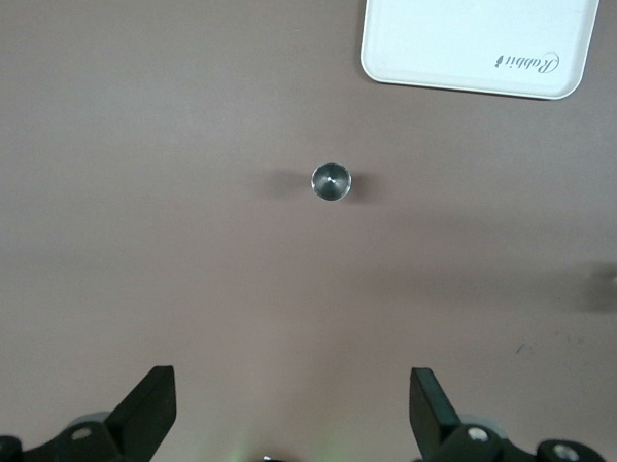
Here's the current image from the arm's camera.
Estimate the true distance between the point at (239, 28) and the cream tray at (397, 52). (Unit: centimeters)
22.4 cm
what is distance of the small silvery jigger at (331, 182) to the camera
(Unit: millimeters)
576 mm
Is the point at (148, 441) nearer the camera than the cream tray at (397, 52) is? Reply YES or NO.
YES
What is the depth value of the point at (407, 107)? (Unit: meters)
0.575 m
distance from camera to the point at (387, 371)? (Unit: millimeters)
648 mm
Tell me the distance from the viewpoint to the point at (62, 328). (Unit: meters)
0.663 m
